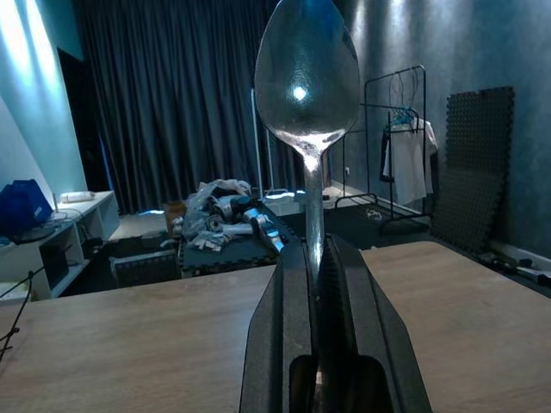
Guess how far the point at 356,348 is from the lens. In inches, please. Answer in JSON. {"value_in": 2.6}
quick check: the point at 212,219 or the point at 292,29 closer to cam? Answer in JSON. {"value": "point at 292,29"}
Pick the nearer of the point at 354,65 and the point at 514,294. Answer in JSON. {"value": "point at 354,65"}
How far back from the lens is the point at 51,391 in inches? Answer in JSON. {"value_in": 15.5}
Find the distance between the point at 283,100 and the camera. In inches, please. Answer in JSON. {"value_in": 4.8}
Roughly how far is the point at 514,294 from the point at 283,100 in the actual scene in inches? Answer in JSON. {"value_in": 20.8}
